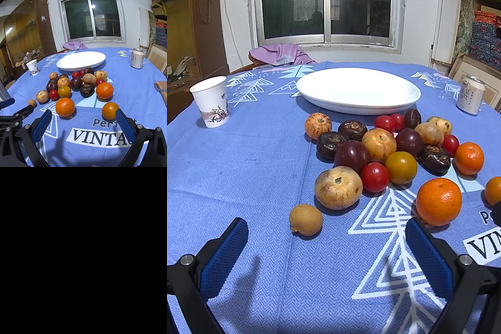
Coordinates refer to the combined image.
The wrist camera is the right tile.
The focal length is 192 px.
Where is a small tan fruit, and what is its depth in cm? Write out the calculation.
Location: (305, 219)
Edges: (306, 203), (306, 236)
Apparent span = 236 - 203 = 33 px
Physical span: about 2.8 cm
Distance = focal length * physical span / apparent span = 192 * 2.8 / 33 = 16.3 cm
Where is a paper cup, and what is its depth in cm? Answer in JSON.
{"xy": [211, 101], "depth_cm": 28.0}
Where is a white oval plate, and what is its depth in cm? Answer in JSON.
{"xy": [359, 90], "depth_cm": 40.7}
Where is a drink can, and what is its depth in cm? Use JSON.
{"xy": [469, 94], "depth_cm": 33.5}
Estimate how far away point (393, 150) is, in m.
0.214
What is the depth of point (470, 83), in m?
0.321
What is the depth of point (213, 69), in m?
1.033
